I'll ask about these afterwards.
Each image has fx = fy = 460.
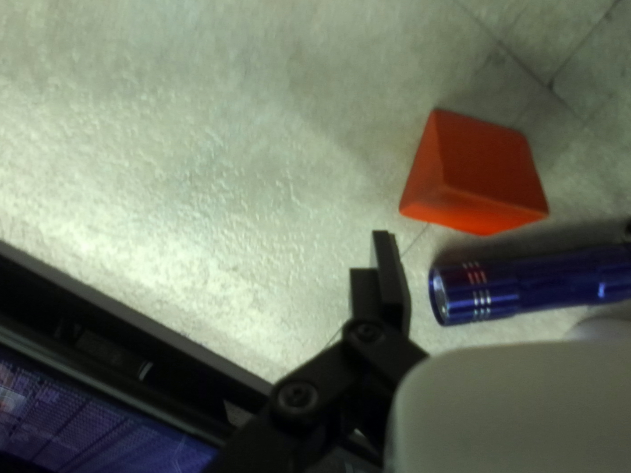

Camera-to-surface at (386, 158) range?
about 183 mm
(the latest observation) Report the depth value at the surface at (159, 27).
about 161 mm
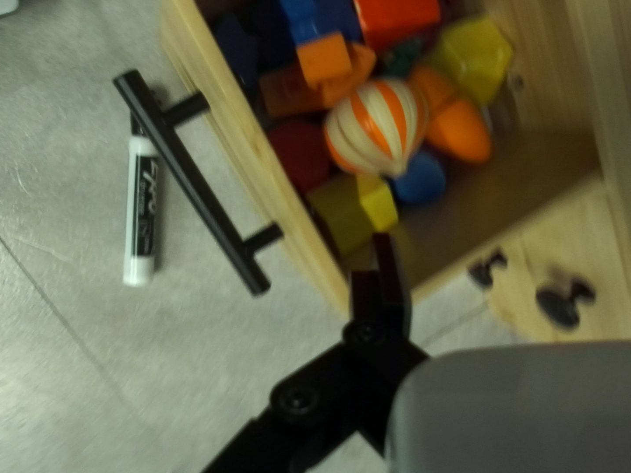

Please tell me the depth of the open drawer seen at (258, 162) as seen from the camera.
about 175 mm
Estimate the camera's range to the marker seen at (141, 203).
about 290 mm
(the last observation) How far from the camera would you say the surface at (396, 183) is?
about 276 mm
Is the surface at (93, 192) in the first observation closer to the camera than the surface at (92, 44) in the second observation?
yes
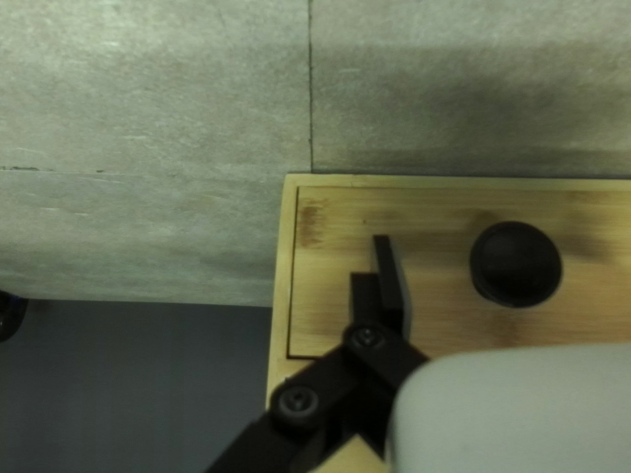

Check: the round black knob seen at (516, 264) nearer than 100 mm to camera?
no
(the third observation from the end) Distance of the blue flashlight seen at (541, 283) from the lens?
about 183 mm
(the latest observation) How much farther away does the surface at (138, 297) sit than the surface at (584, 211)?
about 303 mm
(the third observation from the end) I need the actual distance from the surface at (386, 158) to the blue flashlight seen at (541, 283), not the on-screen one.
about 79 mm
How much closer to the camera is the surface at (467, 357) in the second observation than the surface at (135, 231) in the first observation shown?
107 mm
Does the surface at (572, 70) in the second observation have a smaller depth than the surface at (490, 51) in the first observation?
no
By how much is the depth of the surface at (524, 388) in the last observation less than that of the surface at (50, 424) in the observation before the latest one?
248 mm
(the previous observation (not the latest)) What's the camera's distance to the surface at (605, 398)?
about 70 mm
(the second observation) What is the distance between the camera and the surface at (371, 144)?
about 231 mm
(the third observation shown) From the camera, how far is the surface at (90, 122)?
about 175 mm
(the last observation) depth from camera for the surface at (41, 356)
about 516 mm
